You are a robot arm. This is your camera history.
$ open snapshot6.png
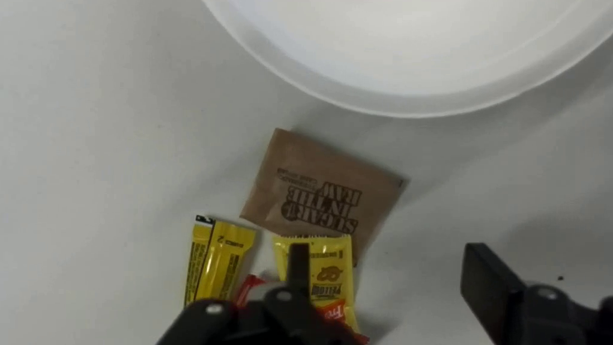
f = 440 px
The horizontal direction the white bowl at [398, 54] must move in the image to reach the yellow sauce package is left.
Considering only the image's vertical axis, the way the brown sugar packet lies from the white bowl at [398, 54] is down.
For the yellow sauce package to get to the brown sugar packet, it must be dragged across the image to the right.
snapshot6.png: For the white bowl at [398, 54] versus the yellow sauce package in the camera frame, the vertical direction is up.
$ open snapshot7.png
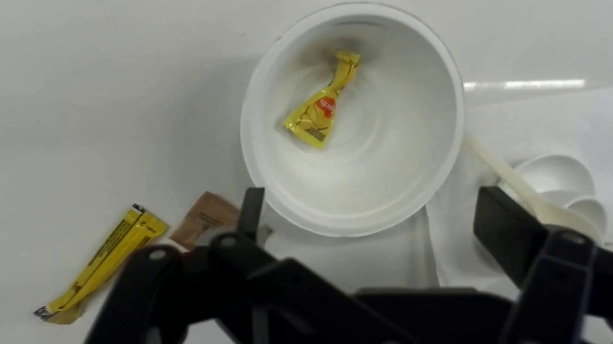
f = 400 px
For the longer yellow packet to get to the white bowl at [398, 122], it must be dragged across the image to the right.
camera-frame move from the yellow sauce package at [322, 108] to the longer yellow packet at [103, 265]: 0.161 m to the left, 0.116 m down and 0.005 m back
